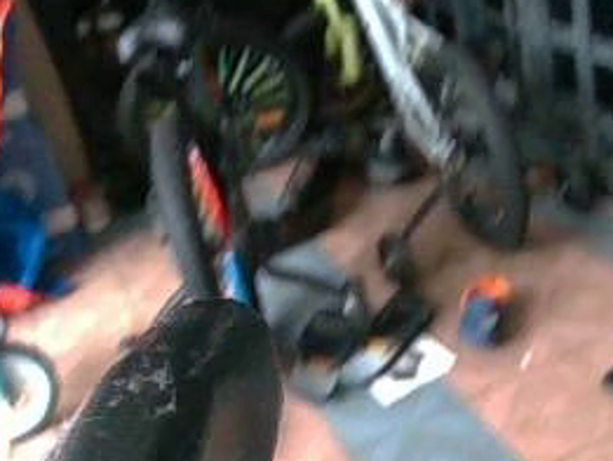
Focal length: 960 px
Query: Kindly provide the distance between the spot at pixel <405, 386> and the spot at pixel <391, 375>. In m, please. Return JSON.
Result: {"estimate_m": 0.04}
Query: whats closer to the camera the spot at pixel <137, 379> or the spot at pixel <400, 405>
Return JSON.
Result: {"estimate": "spot at pixel <137, 379>"}
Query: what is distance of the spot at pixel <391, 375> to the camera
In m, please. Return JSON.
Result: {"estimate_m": 1.41}
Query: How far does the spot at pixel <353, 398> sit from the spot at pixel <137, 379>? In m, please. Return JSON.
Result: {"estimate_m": 1.34}
